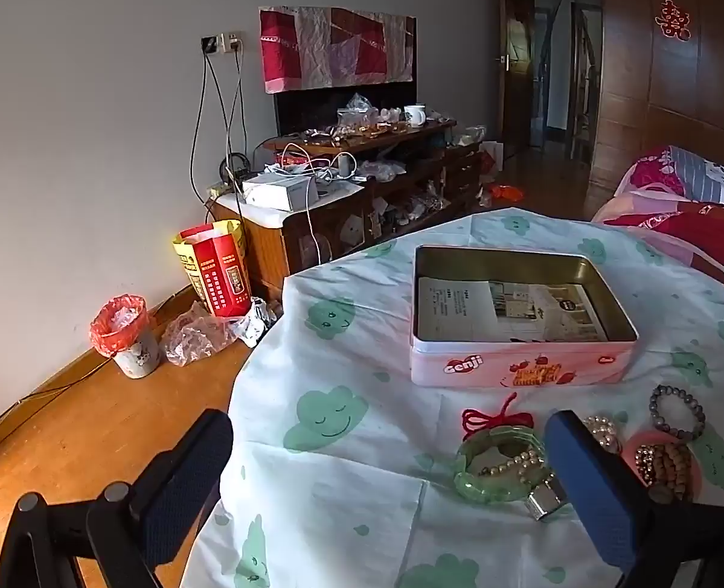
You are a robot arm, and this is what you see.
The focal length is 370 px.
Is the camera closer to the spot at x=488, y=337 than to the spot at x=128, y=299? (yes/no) yes
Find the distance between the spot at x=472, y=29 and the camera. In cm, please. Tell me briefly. The spot at x=472, y=29 sits about 213.2 centimeters away.
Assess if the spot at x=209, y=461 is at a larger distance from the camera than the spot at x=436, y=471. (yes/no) no
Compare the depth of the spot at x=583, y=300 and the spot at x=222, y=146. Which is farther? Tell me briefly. The spot at x=222, y=146 is farther.
